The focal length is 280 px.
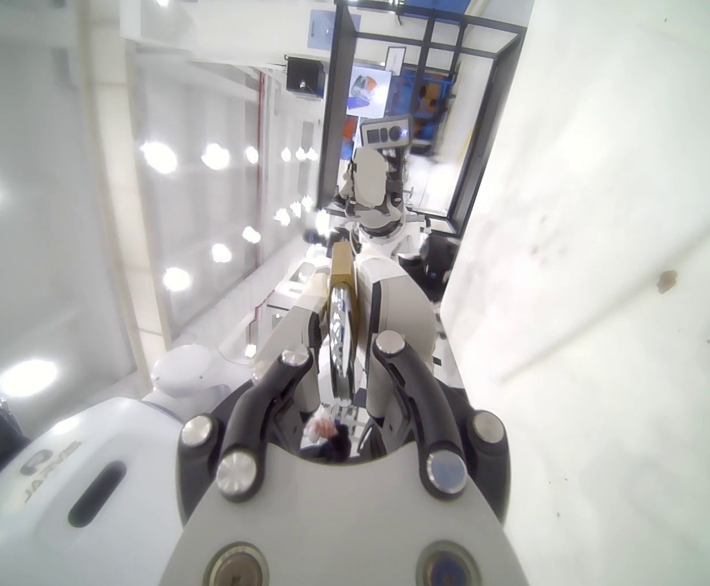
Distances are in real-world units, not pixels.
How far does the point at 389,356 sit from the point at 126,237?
12.248ft

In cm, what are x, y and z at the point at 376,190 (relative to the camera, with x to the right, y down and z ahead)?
(2.1, -10.6, 28.8)

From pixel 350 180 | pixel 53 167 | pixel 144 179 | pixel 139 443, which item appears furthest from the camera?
pixel 144 179

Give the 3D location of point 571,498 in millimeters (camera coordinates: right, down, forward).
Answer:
(154, 147, 191)

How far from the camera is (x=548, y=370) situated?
246 millimetres

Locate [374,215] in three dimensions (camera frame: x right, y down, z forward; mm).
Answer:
(22, -97, 347)

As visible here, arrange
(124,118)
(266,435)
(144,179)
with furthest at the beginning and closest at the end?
(144,179), (124,118), (266,435)

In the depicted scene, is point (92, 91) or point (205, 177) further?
point (205, 177)

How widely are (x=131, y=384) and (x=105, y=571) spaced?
14.054 feet

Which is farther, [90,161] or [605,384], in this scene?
[90,161]

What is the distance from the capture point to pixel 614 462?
0.166 m

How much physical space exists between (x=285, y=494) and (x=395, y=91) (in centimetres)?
440.7

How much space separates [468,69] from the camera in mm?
3354

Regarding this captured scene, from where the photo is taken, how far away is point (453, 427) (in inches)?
2.62

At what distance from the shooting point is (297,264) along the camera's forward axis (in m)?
5.760

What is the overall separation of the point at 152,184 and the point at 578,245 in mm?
3782

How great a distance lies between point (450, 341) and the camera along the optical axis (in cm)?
52.9

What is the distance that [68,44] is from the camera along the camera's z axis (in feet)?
6.264

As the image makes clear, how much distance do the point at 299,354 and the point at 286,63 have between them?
4.006m

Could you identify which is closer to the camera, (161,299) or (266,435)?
(266,435)

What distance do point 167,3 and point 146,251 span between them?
8.318ft

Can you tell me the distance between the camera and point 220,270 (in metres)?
4.363

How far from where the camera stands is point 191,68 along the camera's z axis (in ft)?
9.729
